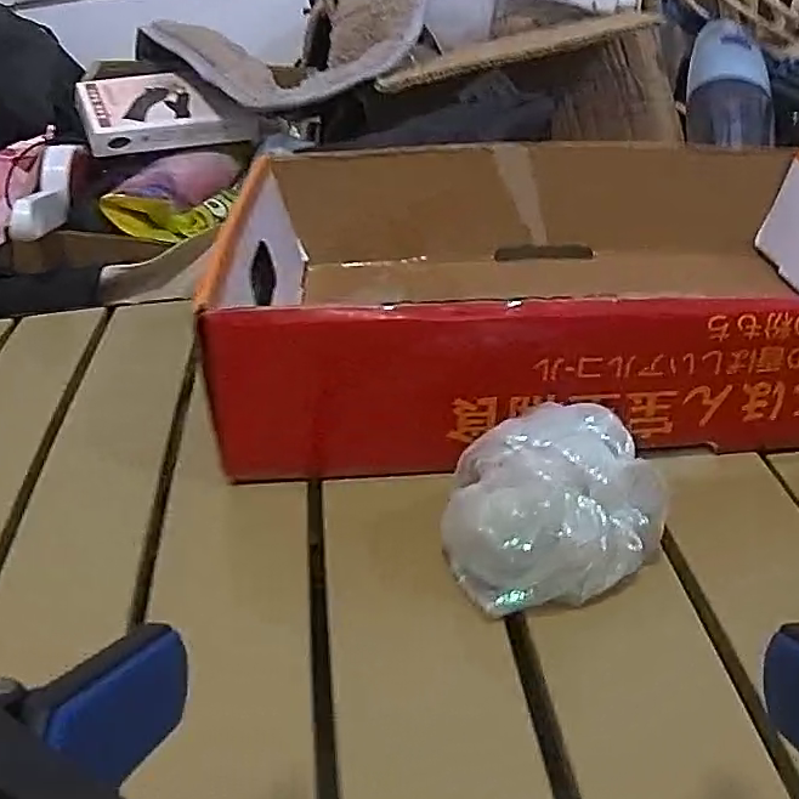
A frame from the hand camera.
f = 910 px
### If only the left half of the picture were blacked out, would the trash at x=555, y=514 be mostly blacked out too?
no

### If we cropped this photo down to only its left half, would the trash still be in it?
no

